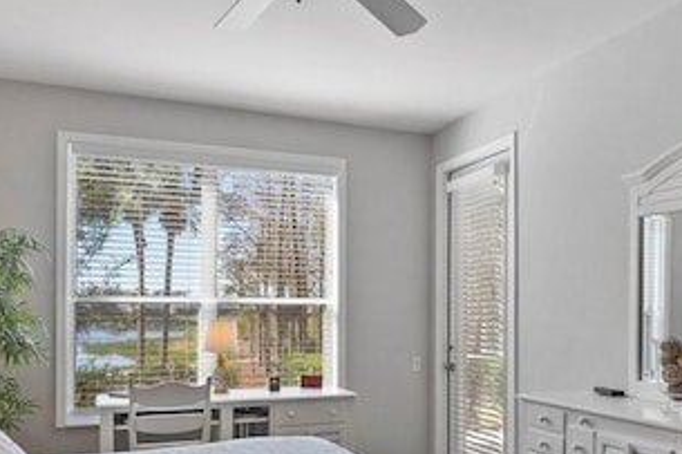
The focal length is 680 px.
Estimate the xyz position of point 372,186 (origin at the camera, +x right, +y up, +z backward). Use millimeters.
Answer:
(234, 277, -5039)

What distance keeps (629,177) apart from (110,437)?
2995 mm

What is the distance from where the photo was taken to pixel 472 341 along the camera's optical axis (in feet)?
15.2

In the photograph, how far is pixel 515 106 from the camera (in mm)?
4256

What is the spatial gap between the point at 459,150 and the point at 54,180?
8.72ft

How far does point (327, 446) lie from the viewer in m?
2.56

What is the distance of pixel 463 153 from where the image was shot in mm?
4775

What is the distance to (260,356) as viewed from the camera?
462 centimetres

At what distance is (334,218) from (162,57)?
168 centimetres

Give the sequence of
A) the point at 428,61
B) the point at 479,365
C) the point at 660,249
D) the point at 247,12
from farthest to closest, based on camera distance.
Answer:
the point at 479,365, the point at 428,61, the point at 660,249, the point at 247,12

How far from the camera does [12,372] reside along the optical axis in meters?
3.94

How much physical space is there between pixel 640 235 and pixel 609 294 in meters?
0.36

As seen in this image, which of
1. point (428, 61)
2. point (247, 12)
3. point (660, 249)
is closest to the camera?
point (247, 12)

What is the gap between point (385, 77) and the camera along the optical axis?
4.04 m

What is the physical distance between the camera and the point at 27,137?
13.7 feet

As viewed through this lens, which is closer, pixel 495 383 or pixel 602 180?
pixel 602 180

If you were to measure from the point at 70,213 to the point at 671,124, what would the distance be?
3358mm

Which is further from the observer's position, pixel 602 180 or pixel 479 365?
pixel 479 365

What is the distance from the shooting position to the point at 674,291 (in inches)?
116

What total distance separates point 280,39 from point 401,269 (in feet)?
6.96

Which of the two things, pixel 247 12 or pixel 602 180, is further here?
pixel 602 180

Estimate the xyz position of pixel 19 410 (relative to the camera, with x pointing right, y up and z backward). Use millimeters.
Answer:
(-1713, -983, -3544)

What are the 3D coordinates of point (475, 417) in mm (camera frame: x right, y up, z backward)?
(932, -1321, -4542)
